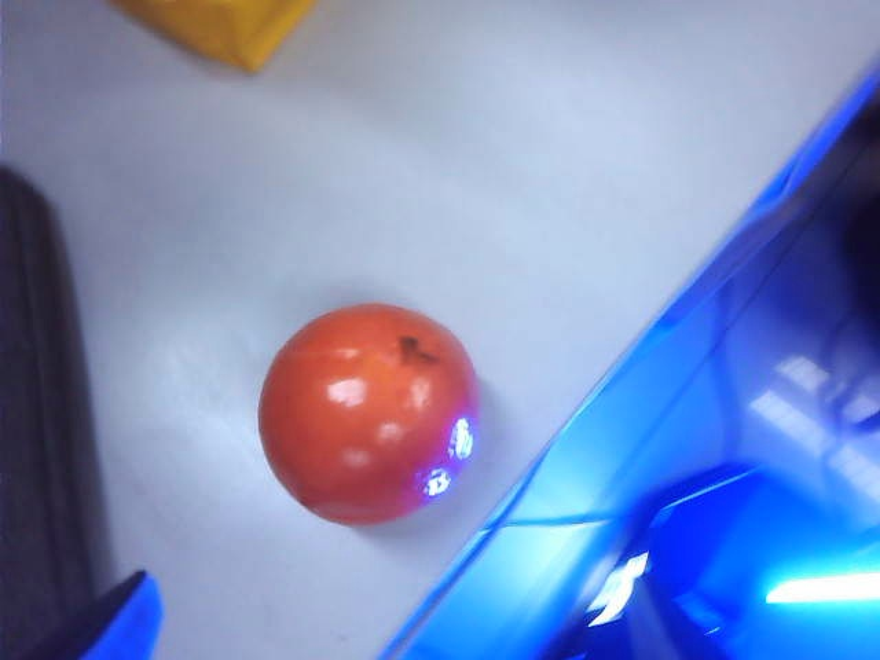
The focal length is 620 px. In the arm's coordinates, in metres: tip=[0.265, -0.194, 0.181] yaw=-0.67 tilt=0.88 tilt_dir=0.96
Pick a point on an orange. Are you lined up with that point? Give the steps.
Orange: at (369, 414)
Spot straight below the gripper: (447, 581)
Error right in the image: about -0.021 m
Error up in the image: about 0.046 m
Image right, in the arm's axes = (cos(yaw), sin(yaw)) = (cos(-0.67), sin(-0.67)) = (0.784, -0.621)
Image up, in the arm's axes = (-sin(yaw), cos(yaw)) = (0.621, 0.784)
Move = error right * image right + error up * image up = -0.021 * (0.784, -0.621) + 0.046 * (0.621, 0.784) = (0.012, 0.049) m
Goal = tip + move = (0.265, -0.194) + (0.012, 0.049) = (0.277, -0.145) m
Length of the move = sqrt(0.012^2 + 0.049^2) = 0.050 m
Lined up (within 0.02 m)? 0.050 >= 0.02, so no
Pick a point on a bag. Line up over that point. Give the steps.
Bag: at (222, 25)
Spot straight below the gripper: (447, 581)
Error right in the image: about -0.110 m
Error up in the image: about 0.238 m
Image right, in the arm's axes = (cos(yaw), sin(yaw)) = (cos(-0.67), sin(-0.67)) = (0.784, -0.621)
Image up, in the arm's axes = (-sin(yaw), cos(yaw)) = (0.621, 0.784)
Move = error right * image right + error up * image up = -0.110 * (0.784, -0.621) + 0.238 * (0.621, 0.784) = (0.062, 0.255) m
Goal = tip + move = (0.265, -0.194) + (0.062, 0.255) = (0.327, 0.061) m
Length of the move = sqrt(0.062^2 + 0.255^2) = 0.262 m
Lined up before the move (within 0.02 m)? 0.262 >= 0.02, so no
